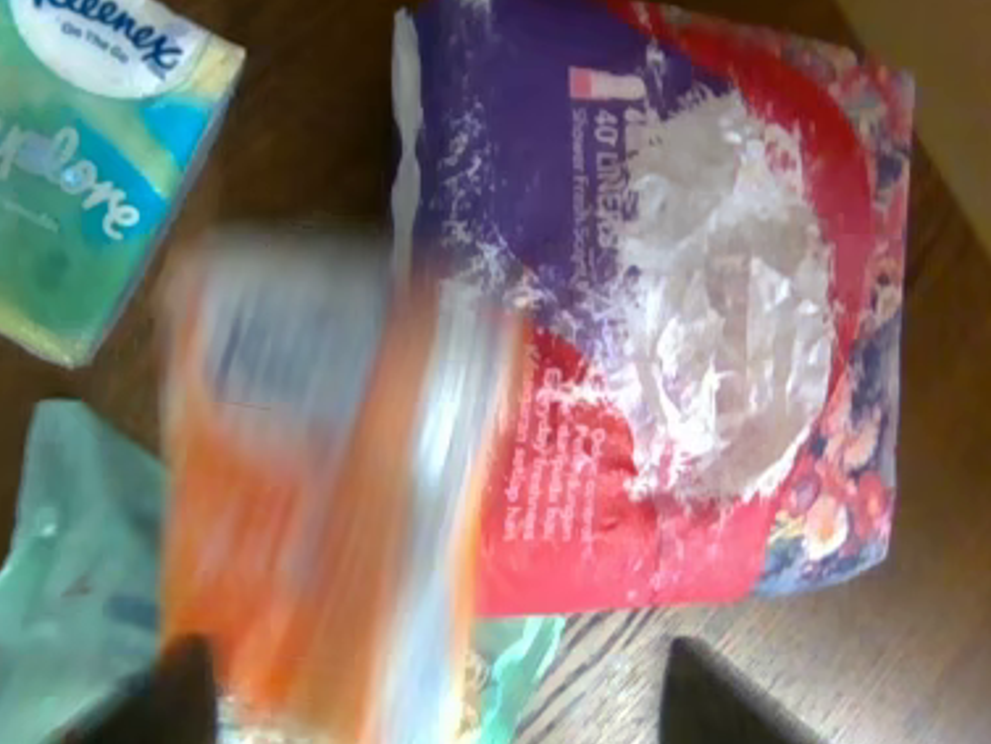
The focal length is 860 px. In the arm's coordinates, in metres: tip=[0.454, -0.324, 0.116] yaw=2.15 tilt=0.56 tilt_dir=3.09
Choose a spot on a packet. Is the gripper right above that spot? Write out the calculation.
Packet: pixel (32, 156)
Where the gripper would land: (261, 516)
Gap right in the image ~ -0.049 m
Gap up in the image ~ 0.076 m
Image right, in the arm's axes = (cos(yaw), sin(yaw)) = (cos(2.15), sin(2.15)) = (-0.547, 0.837)
Image up, in the arm's axes = (-sin(yaw), cos(yaw)) = (-0.837, -0.547)
Move = gap right * image right + gap up * image up = -0.049 * (-0.547, 0.837) + 0.076 * (-0.837, -0.547) = (-0.037, -0.083) m
Target = tip + move = (0.454, -0.324) + (-0.037, -0.083) = (0.417, -0.407) m
Length of the move = sqrt((-0.037)**2 + (-0.083)**2) = 0.091 m
Lined up (within 0.02 m)? 0.091 >= 0.02, so no
